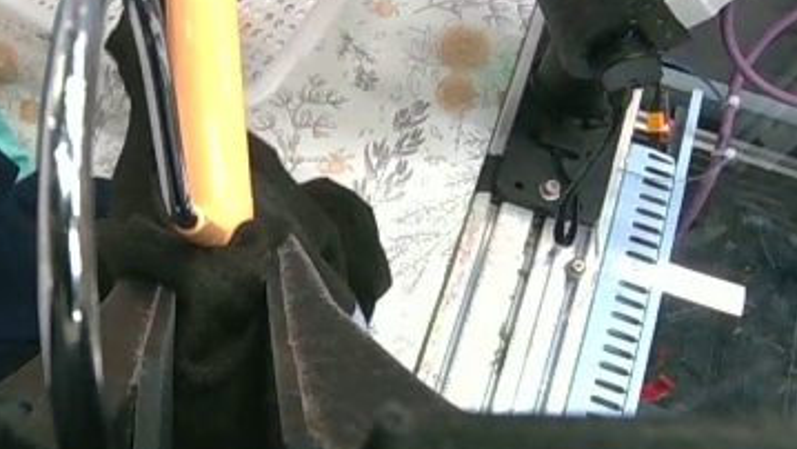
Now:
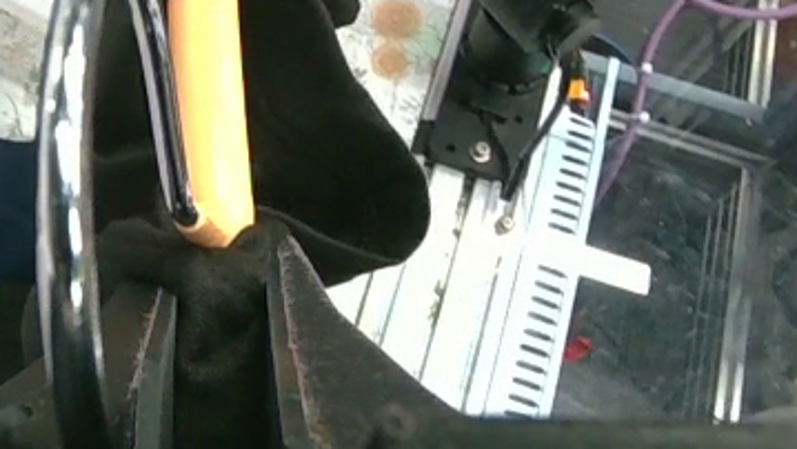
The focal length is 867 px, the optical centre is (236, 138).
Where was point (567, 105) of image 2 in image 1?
[645, 140]
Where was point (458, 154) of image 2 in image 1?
[526, 192]
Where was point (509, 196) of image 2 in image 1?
[581, 238]
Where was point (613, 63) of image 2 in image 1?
[696, 95]
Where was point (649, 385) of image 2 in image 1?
hidden
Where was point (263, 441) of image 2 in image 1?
on the gripper
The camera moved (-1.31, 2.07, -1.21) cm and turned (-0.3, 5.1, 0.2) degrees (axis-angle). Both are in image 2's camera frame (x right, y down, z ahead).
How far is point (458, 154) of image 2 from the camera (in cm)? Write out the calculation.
In image 1: (526, 192)
Lens distortion: small
With the camera's turn undone = (526, 192) rotated by (0.3, -5.1, -0.2) degrees = (443, 185)
Shift in y = 185 - 154 = 31 px
Pixels from centre = 185 - 138 = 47 px
Depth = (focal length * move down - pixels from centre * move ahead) / shift = (867 * 2.07 - 47 * (-1.21)) / 31 = (1794.69 - (-56.87)) / 31 = 1851.56 / 31 = 59.7 cm
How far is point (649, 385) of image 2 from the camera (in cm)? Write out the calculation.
In image 1: hidden, so can't triangulate
Estimated depth ~ 54.8 cm
